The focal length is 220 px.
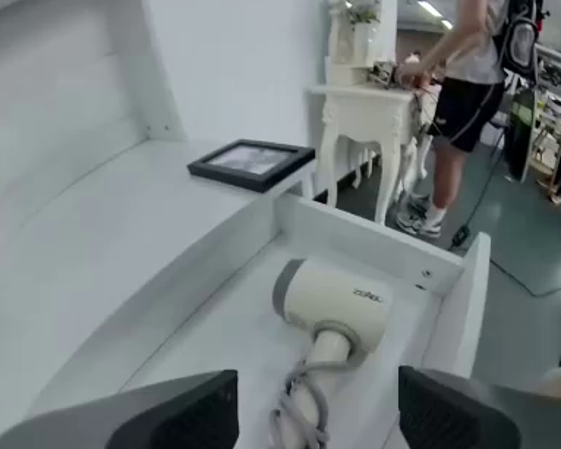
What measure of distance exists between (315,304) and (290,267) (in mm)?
47

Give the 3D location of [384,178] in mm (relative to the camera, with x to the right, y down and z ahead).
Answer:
(490, -236, 994)

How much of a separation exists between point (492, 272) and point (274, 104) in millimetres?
1450

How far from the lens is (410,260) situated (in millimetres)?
243

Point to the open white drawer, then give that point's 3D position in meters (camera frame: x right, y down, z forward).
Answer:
[469,319], at (0.139, 0.066, 0.116)

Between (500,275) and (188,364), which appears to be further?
(500,275)

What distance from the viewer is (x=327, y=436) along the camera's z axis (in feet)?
0.389

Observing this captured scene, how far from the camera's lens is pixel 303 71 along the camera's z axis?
100.5 centimetres

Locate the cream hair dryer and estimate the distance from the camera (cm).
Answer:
[330, 307], 18.9 cm

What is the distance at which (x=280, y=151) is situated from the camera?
337mm

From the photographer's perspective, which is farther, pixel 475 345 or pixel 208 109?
pixel 208 109

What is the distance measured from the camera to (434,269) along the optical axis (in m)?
0.224

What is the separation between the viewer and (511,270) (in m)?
0.856

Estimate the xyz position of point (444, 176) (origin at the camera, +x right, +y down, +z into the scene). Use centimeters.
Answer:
(82.8, -28.0, 95.9)

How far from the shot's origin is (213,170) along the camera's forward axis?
0.306 m

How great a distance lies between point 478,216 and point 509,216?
32.8 centimetres

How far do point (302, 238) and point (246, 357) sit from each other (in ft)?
0.674

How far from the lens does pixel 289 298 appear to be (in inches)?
8.11

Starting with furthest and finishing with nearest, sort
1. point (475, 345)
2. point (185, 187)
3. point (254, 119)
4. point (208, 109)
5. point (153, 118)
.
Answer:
1. point (254, 119)
2. point (208, 109)
3. point (153, 118)
4. point (185, 187)
5. point (475, 345)
